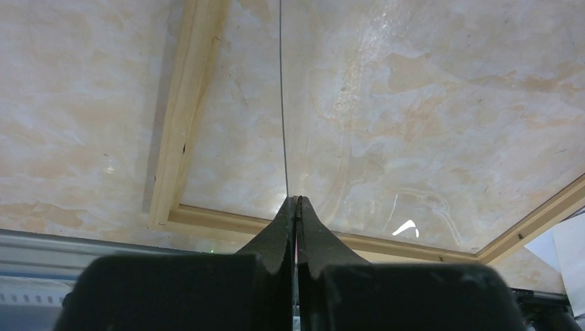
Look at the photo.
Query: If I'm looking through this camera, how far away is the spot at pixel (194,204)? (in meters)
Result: 0.264 m
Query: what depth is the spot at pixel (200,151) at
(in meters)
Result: 0.227 m
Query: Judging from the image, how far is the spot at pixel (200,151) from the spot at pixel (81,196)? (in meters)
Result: 0.111 m
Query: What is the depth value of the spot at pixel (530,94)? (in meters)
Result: 0.228 m
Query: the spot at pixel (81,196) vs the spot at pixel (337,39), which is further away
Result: The spot at pixel (81,196)
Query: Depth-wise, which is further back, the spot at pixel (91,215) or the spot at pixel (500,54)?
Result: The spot at pixel (91,215)
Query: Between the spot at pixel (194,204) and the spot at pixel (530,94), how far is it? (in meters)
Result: 0.288 m
